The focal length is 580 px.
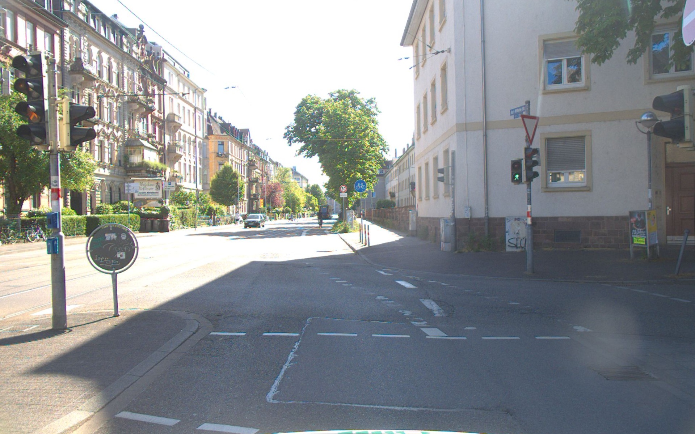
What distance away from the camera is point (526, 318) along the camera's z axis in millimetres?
8633

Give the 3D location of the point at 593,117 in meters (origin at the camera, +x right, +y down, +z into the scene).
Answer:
(7.48, -2.84, 18.21)

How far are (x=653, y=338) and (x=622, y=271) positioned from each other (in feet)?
23.8

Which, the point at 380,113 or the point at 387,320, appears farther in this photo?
the point at 380,113

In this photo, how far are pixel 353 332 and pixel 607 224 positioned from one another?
1311cm

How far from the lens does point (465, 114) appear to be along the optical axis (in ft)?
64.2

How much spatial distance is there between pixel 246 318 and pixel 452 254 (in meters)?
11.7

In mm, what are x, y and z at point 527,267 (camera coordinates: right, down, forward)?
(4614, 1367, 15477)

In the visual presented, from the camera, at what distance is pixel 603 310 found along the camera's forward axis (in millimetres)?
8988

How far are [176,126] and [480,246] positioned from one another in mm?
63232

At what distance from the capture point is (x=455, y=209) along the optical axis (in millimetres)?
20157

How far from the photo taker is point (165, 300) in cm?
1015

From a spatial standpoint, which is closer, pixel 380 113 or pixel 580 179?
pixel 580 179

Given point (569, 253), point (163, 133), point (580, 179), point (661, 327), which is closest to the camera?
point (661, 327)

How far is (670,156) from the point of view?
710 inches

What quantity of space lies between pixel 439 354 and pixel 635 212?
1129 cm

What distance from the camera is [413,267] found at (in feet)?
56.0

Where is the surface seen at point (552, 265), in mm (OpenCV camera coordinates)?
(5327, 1316, 15611)

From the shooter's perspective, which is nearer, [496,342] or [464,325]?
[496,342]

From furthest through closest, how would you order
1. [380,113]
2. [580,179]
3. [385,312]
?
[380,113] > [580,179] > [385,312]

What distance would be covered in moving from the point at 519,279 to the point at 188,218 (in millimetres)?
49827

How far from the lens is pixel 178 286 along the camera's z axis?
1229 centimetres

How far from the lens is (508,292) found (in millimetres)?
11070
